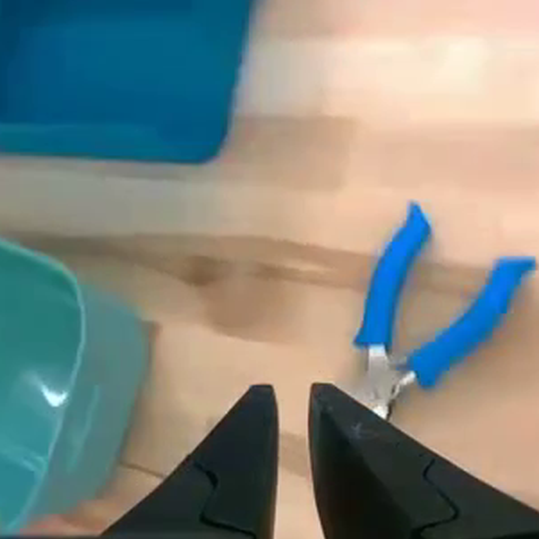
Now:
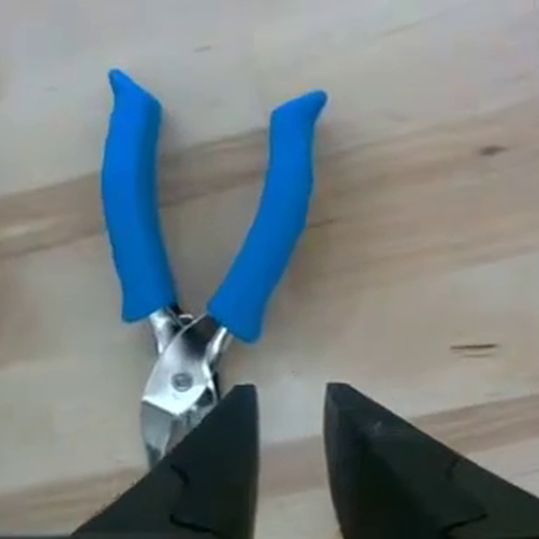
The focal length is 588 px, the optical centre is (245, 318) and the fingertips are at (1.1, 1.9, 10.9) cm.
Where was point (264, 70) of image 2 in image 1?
[504, 235]
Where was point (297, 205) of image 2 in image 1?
[490, 321]
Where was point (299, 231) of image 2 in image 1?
[484, 338]
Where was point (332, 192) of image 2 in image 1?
[518, 323]
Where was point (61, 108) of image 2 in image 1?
[370, 211]
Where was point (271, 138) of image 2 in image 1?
[490, 275]
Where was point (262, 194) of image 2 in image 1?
[471, 305]
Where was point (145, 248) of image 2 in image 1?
[385, 308]
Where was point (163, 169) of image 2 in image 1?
[416, 269]
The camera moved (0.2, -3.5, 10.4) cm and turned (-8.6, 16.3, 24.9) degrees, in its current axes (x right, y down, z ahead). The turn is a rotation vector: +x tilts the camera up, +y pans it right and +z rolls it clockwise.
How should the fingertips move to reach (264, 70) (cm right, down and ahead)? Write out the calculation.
Match in image 1: (504, 235)
Lens distortion: small
Corrected for the turn = (504, 235) rotated by (8.6, -16.3, -24.9) degrees = (259, 88)
Parallax in y = 88 − 70 = 18 px
Pixels from centre = 88 − 318 = -230 px
Depth = (focal length × move down − pixels from centre × move ahead) ÷ parallax = (588 × (-3.5) − (-230) × 10.4) ÷ 18 = (-2058 − (-2392)) ÷ 18 = 334 ÷ 18 = 18.6 cm
Right of the camera = (x − centre x) × depth ÷ focal length = (264 − 245) × 18.6 ÷ 588 = 0.6 cm
Down from the camera = (y − centre y) × depth ÷ focal length = (70 − 318) × 18.6 ÷ 588 = -7.8 cm
From the fingertips = (right, down, depth) − fingertips = (0.6, -7.8, 18.6) − (1.1, 1.9, 10.9) = (-0.5, -9.7, 7.7) cm
If I closed now, would that point be between the fingertips? no
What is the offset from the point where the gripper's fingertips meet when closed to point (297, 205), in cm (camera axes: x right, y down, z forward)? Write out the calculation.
Match in image 1: (490, 321)
Lens distortion: small
Corrected for the turn = (490, 321) rotated by (8.6, -16.3, -24.9) degrees = (279, 173)
Parallax in y = 173 − 205 = -32 px
Pixels from centre = 173 − 318 = -145 px
Depth = (focal length × move down − pixels from centre × move ahead) ÷ parallax = (588 × (-3.5) − (-145) × 10.4) ÷ (-32) = (-2058 − (-1508)) ÷ (-32) = -550 ÷ (-32) = 17.2 cm
Right of the camera = (x − centre x) × depth ÷ focal length = (297 − 245) × 17.2 ÷ 588 = 1.5 cm
Down from the camera = (y − centre y) × depth ÷ focal length = (205 − 318) × 17.2 ÷ 588 = -3.3 cm
From the fingertips = (right, down, depth) − fingertips = (1.5, -3.3, 17.2) − (1.1, 1.9, 10.9) = (0.4, -5.2, 6.3) cm
If I closed now, would that point be between the fingertips? no
